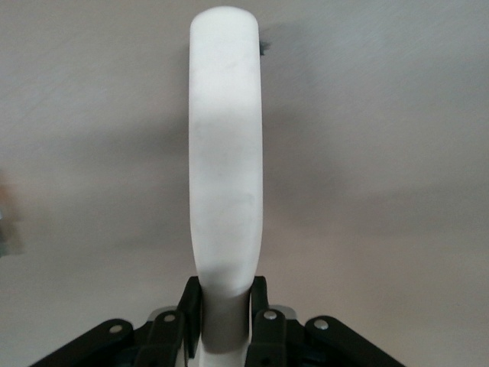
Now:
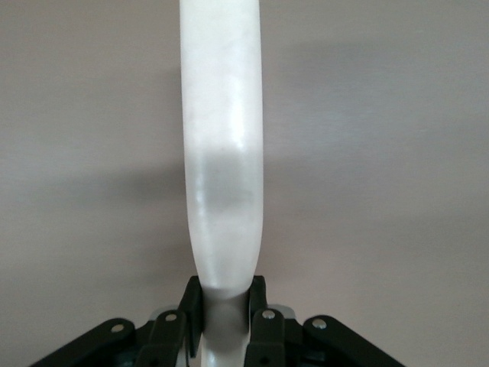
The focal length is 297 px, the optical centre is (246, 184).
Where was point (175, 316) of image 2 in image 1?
on the gripper
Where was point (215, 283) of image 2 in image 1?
moved
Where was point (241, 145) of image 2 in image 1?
moved
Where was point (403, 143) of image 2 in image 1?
out of view
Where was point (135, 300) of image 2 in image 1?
[368, 77]
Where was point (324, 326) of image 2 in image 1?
on the gripper
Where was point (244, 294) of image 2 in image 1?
moved
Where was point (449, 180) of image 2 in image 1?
out of view
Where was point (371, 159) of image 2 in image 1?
out of view
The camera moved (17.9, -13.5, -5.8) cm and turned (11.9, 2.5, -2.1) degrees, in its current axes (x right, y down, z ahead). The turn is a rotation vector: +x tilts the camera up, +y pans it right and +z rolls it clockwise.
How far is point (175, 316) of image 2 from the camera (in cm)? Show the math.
Same point in image 1: it moves with the camera, so can't triangulate
Estimated depth ≈ 11.7 cm
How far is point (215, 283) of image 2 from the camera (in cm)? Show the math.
Same point in image 1: it moved, so can't triangulate
Estimated depth ≈ 14.9 cm
